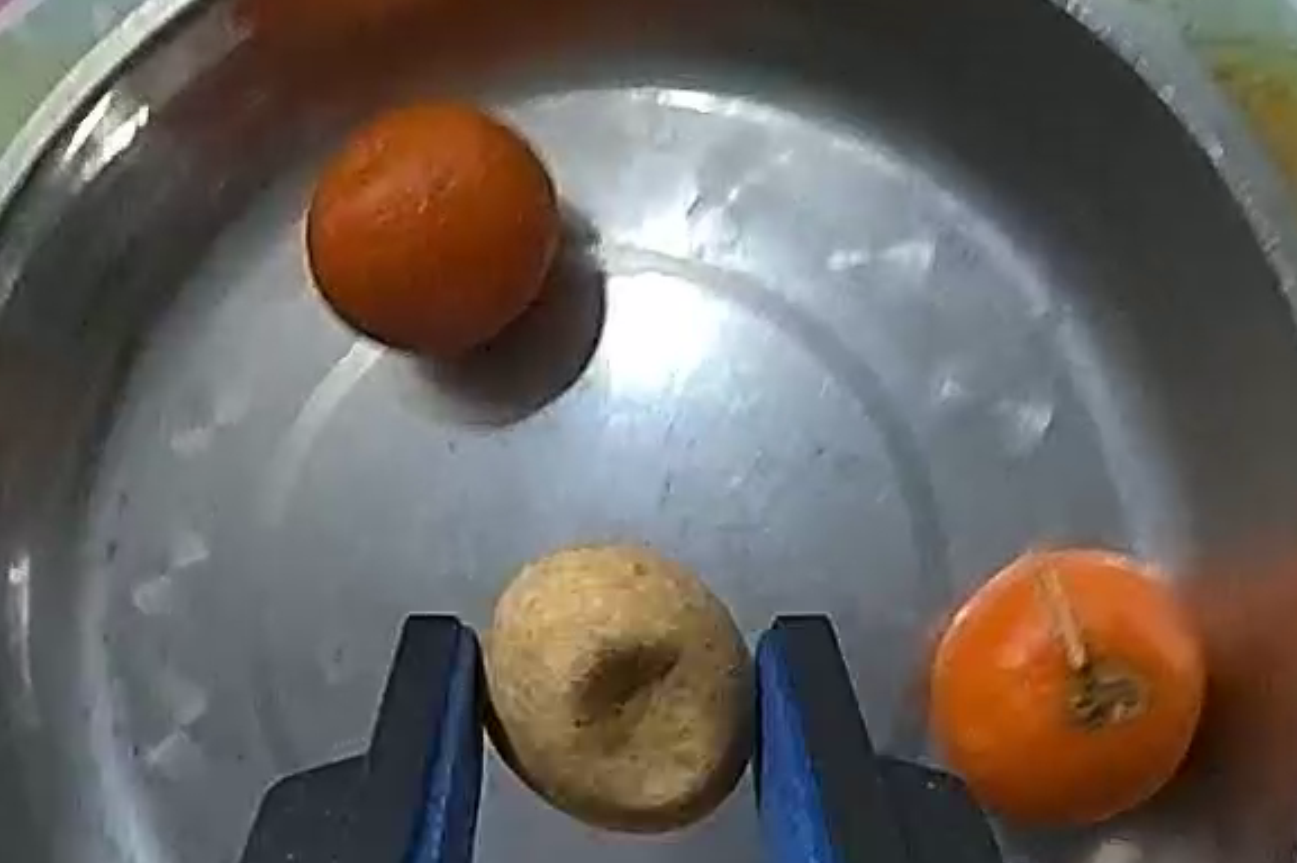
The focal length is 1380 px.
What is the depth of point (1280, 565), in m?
0.17
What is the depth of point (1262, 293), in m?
0.17
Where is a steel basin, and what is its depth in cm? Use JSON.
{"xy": [945, 221], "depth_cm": 21.3}
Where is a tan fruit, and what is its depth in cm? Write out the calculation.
Location: (623, 709)
Endpoints: (609, 542), (623, 829)
Span in the image = sqrt((623 - 609)^2 + (829 - 542)^2) = 287 px
Actual span: about 2.8 cm
Distance from the camera = focal length * actual span / span in the image = 1380 * 2.8 / 287 = 13.5 cm
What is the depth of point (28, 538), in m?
0.23
